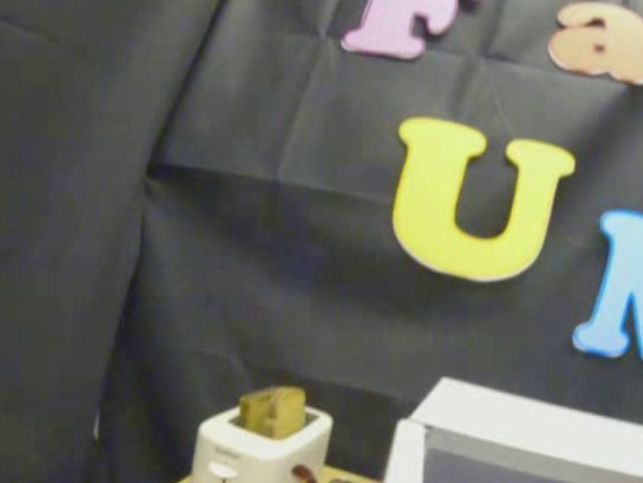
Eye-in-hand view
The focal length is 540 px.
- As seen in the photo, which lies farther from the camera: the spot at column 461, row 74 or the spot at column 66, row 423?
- In terms of distance to the camera, between the spot at column 461, row 74 and the spot at column 66, row 423 the larger belongs to the spot at column 461, row 74.
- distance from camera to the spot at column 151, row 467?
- The distance between the lens and the spot at column 151, row 467 is 0.935 m.
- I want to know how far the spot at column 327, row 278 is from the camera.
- The camera's distance to the spot at column 327, row 278 comes out to 0.944 m.
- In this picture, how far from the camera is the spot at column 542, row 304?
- In this image, the depth of the spot at column 542, row 304 is roughly 0.885 m.
